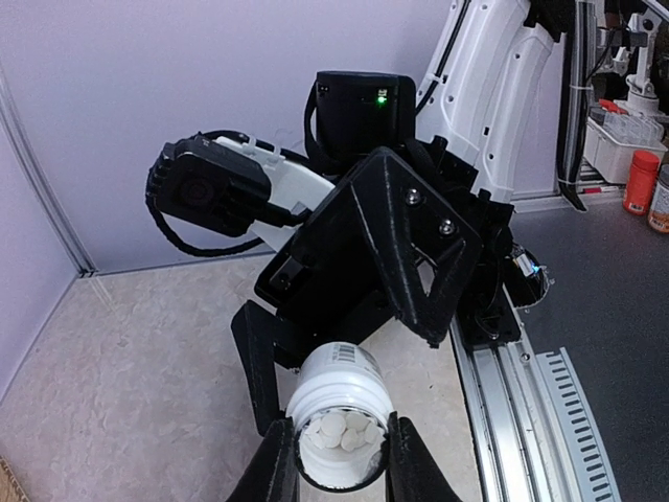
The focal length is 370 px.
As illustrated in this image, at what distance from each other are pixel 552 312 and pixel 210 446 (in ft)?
1.41

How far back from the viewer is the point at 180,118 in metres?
0.55

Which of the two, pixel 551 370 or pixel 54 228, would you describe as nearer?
pixel 551 370

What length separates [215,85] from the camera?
1.683 ft

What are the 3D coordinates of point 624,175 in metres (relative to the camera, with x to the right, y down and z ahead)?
(0.563, -0.149, 0.557)

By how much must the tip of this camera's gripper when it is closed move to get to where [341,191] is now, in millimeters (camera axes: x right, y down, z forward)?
(1, -76, 63)

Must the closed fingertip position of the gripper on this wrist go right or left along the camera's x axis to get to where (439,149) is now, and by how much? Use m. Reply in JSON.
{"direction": "right", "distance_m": 0.079}

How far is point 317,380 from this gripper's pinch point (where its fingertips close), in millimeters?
17

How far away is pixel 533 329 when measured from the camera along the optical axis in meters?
0.39

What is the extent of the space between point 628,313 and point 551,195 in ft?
0.96

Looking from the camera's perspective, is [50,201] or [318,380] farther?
[50,201]

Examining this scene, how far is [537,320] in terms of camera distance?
1.302 ft

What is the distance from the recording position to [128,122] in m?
0.54

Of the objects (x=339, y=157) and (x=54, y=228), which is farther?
(x=54, y=228)

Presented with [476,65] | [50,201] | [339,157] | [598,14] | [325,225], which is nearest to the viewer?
[325,225]

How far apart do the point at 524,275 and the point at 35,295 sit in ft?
2.83

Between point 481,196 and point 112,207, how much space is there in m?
0.67

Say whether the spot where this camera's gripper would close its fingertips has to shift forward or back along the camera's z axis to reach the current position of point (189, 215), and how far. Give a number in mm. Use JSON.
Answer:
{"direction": "forward", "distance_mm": 66}

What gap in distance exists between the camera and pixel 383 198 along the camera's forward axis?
0.13 meters

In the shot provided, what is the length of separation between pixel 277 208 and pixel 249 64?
0.42 metres

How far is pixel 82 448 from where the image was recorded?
1.130 feet

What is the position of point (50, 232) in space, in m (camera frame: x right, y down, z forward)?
(-0.609, -0.041, 0.626)

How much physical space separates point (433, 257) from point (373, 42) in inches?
17.56

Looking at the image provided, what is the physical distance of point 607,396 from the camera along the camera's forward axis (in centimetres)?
29.5

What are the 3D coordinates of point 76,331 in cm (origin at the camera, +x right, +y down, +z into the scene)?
(-45.2, 13.8, 52.6)

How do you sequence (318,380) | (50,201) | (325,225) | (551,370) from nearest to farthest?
(318,380) → (325,225) → (551,370) → (50,201)

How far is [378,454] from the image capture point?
73mm
